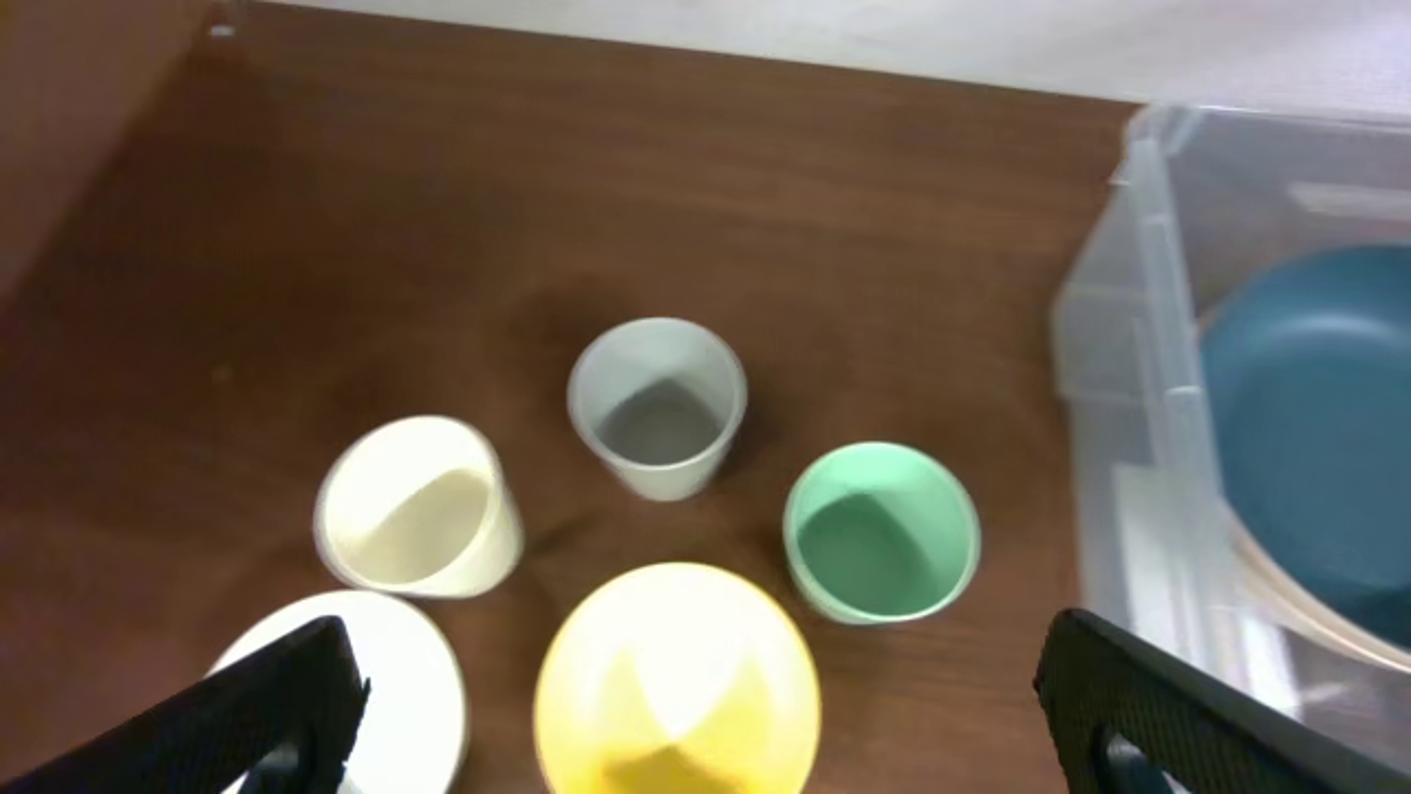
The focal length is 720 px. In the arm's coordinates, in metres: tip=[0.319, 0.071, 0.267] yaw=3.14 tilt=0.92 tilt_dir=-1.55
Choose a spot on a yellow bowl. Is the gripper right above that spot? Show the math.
Yellow bowl: pixel (677, 680)
Going straight down, the gripper lands at: (721, 726)
Offset right in the picture ≈ -0.021 m
Offset up in the picture ≈ 0.021 m
Picture right, in the arm's axes = (cos(yaw), sin(yaw)) = (cos(3.14), sin(3.14)) = (-1.000, 0.002)
Picture up, in the arm's axes = (-sin(yaw), cos(yaw)) = (-0.002, -1.000)
Move = offset right × picture right + offset up × picture up = -0.021 × (-1.000, 0.002) + 0.021 × (-0.002, -1.000) = (0.021, -0.021) m
Goal = tip + move = (0.319, 0.071) + (0.021, -0.021) = (0.340, 0.050) m
Distance to move = √(0.021² + (-0.021)²) = 0.030 m
Lined up (within 0.02 m)? 0.030 ≥ 0.02, so no
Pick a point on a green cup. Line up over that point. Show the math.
Green cup: pixel (878, 510)
Going straight down, the gripper lands at: (721, 726)
Offset right in the picture ≈ 0.082 m
Offset up in the picture ≈ 0.102 m
Picture right, in the arm's axes = (cos(yaw), sin(yaw)) = (cos(3.14), sin(3.14)) = (-1.000, 0.002)
Picture up, in the arm's axes = (-sin(yaw), cos(yaw)) = (-0.002, -1.000)
Move = offset right × picture right + offset up × picture up = 0.082 × (-1.000, 0.002) + 0.102 × (-0.002, -1.000) = (-0.082, -0.102) m
Goal = tip + move = (0.319, 0.071) + (-0.082, -0.102) = (0.237, -0.031) m
Distance to move = √((-0.082)² + (-0.102)²) = 0.131 m
Lined up before the move (within 0.02 m)? 0.131 ≥ 0.02, so no
